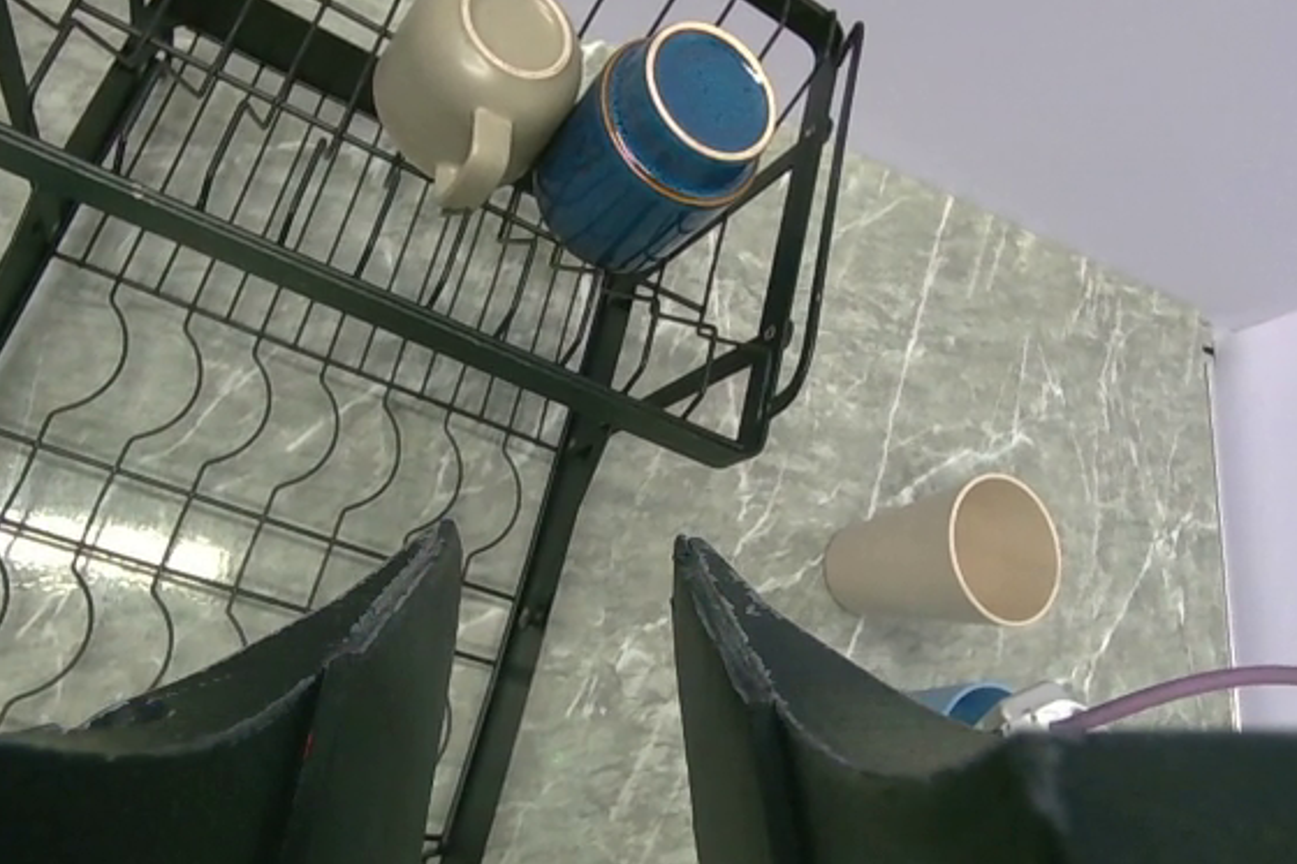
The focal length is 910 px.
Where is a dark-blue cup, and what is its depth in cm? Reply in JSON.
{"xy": [663, 137], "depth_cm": 28.6}
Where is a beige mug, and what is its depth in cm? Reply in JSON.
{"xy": [471, 79], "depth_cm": 28.9}
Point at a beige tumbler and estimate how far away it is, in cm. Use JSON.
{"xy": [943, 554], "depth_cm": 50.2}
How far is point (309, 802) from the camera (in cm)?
7.7
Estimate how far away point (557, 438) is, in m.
0.548
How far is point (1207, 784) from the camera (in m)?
0.032
